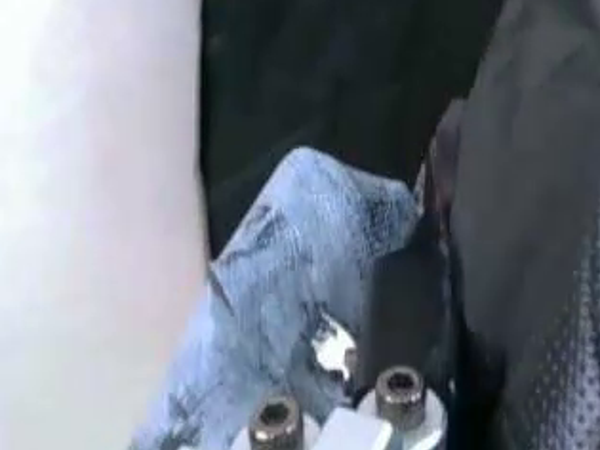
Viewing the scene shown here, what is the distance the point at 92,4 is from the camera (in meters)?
0.333

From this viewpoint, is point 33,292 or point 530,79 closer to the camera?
point 530,79

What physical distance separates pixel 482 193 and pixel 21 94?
29.5cm

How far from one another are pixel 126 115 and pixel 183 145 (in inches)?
1.32

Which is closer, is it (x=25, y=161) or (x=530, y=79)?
(x=530, y=79)

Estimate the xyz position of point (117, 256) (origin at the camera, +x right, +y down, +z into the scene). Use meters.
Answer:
(-0.111, 0.015, 0.414)

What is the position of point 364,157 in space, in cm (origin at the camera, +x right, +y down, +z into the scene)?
(4.2, -3.1, 38.3)

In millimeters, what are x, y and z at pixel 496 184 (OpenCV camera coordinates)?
(37, -6, 111)

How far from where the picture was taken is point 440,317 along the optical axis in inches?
4.24

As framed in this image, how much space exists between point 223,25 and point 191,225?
5.67 inches

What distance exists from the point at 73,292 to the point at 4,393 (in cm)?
8.1

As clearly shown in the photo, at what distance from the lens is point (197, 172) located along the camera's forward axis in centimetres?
39.3

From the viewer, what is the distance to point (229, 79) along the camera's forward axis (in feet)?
1.003

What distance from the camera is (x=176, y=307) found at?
44.7cm

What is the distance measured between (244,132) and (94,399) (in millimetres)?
231

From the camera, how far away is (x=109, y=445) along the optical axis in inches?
19.70

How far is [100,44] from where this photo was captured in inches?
13.50

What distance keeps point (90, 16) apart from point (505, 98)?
26.8 cm

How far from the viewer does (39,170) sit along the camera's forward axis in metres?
0.370

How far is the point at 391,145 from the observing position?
1.277 ft
